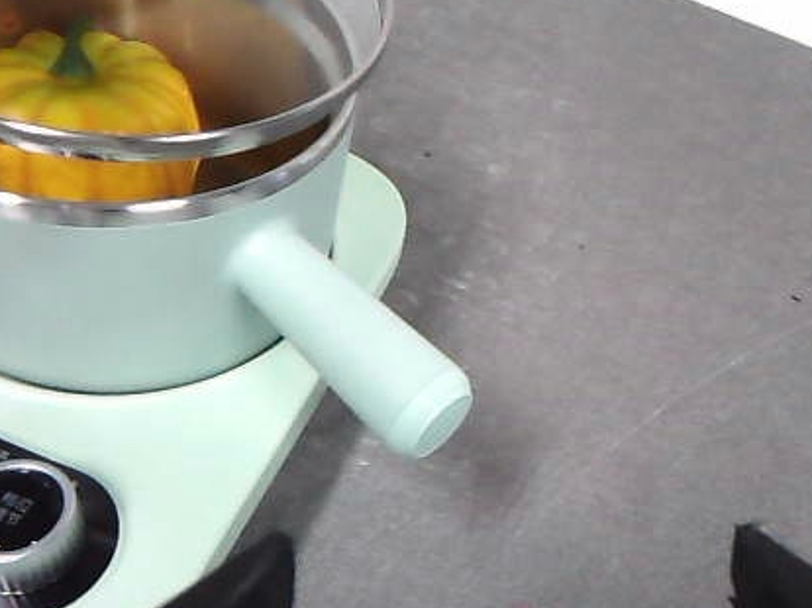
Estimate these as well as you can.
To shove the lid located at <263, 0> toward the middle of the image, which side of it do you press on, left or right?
left

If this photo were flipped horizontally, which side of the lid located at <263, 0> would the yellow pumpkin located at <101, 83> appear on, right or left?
right

